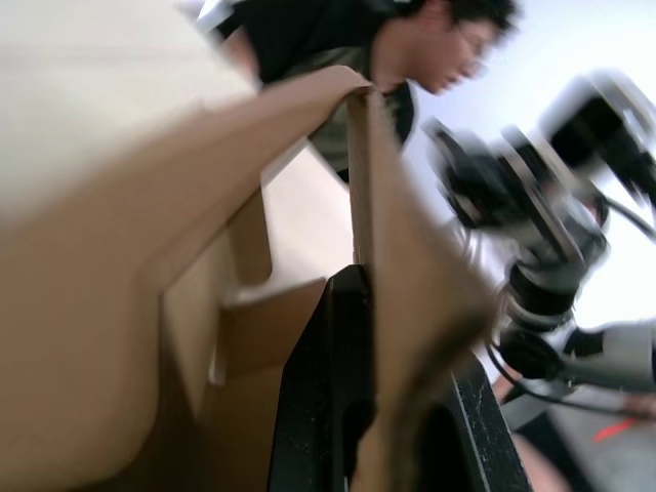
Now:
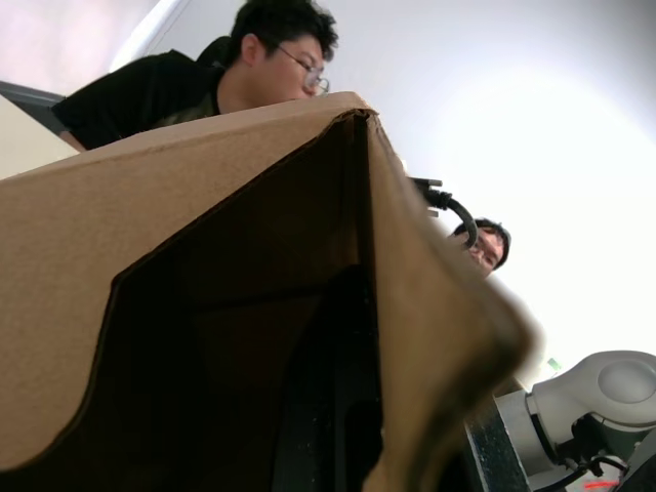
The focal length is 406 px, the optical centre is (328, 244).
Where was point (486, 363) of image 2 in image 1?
on the gripper
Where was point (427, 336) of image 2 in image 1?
on the gripper
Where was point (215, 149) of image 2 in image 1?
moved
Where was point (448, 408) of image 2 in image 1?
on the gripper
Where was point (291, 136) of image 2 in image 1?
moved
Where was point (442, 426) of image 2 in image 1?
on the gripper
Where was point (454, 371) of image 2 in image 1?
on the gripper
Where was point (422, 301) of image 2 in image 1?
on the gripper
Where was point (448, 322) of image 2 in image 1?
on the gripper
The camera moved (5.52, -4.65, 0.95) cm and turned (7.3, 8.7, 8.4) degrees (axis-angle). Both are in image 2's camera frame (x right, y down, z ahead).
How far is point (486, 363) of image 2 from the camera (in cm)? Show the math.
Match in image 1: it moves with the camera, so can't triangulate
Depth: about 4.1 cm
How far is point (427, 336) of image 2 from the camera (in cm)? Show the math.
Match in image 1: it moves with the camera, so can't triangulate
Depth: about 4.9 cm
